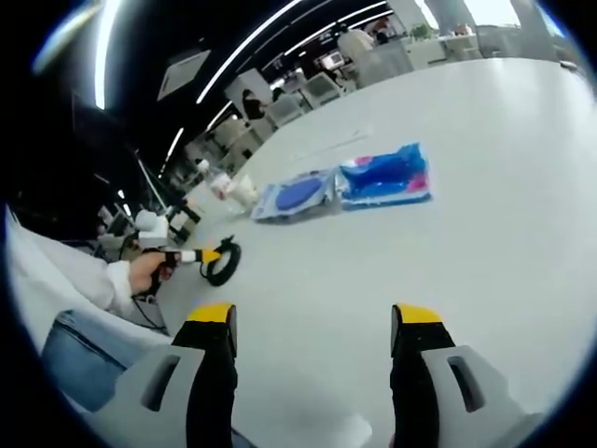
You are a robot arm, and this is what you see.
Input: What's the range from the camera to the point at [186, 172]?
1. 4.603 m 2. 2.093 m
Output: 1
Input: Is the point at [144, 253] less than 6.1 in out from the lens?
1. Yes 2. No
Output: 2
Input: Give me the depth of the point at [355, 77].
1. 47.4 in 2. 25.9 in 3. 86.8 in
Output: 3
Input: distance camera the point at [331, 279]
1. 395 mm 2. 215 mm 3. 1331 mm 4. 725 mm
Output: 2
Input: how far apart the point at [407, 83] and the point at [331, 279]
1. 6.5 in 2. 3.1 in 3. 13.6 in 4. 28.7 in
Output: 4
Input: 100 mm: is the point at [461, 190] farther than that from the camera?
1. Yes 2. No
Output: 1
